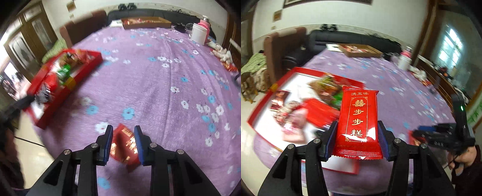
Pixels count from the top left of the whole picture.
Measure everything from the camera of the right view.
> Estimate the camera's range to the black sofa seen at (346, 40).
1346 millimetres
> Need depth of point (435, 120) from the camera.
291 millimetres
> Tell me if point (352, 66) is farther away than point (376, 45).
nope
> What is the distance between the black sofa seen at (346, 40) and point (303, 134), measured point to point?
1588 millimetres
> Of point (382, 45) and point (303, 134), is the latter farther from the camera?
nope
